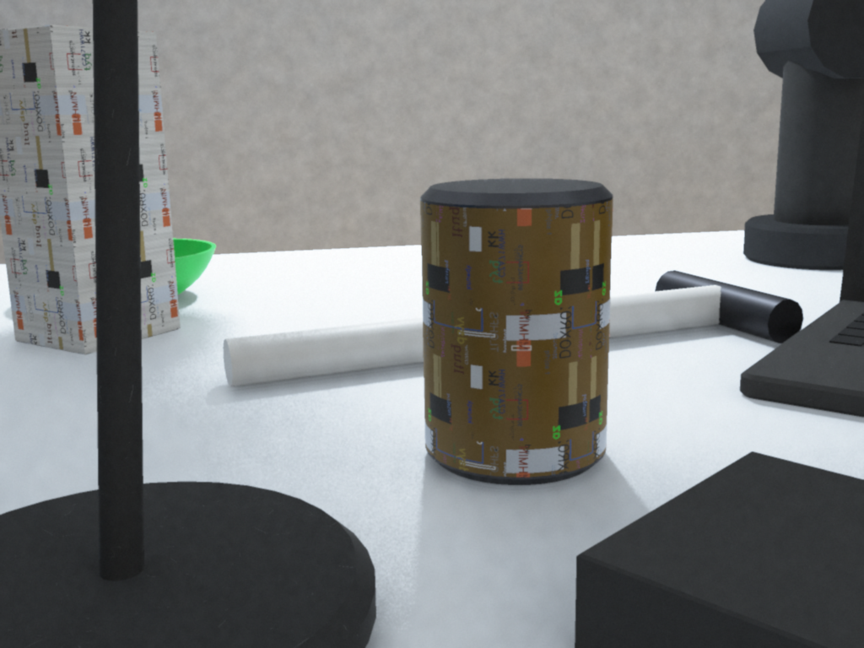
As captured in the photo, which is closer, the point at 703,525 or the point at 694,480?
the point at 703,525

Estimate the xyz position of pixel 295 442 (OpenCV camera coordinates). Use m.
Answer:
(-0.059, 0.051, 0.401)

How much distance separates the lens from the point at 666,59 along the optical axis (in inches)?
143.60

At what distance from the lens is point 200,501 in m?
0.299

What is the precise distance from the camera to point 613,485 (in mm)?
350

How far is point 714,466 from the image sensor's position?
367 mm

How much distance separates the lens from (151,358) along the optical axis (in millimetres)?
541

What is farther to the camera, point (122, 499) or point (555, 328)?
point (555, 328)

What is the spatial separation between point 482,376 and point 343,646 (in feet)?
0.444

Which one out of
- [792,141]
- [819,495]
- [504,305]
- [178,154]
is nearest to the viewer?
[819,495]

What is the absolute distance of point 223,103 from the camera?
140.06 inches

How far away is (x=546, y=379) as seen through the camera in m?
0.339

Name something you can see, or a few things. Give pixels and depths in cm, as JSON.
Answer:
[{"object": "hammer", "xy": [407, 334], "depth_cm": 50.3}, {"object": "box", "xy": [65, 188], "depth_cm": 52.8}]

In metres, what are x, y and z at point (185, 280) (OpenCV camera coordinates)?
(-0.182, -0.032, 0.684)

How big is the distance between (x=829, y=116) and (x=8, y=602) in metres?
0.728

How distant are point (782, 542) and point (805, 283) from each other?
52.9cm

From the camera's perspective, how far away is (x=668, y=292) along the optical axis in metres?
0.573

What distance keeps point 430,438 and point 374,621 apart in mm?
124
